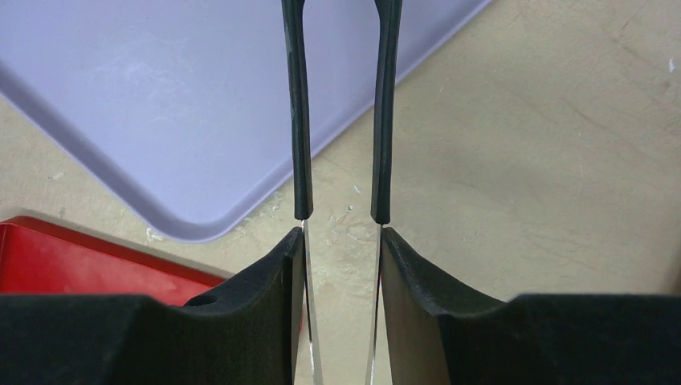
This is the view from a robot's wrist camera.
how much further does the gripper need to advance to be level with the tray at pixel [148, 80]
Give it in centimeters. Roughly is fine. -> roughly 9 centimeters
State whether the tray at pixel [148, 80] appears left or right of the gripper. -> left
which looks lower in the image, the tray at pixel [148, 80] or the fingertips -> the fingertips
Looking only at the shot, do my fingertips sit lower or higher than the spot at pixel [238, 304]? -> higher
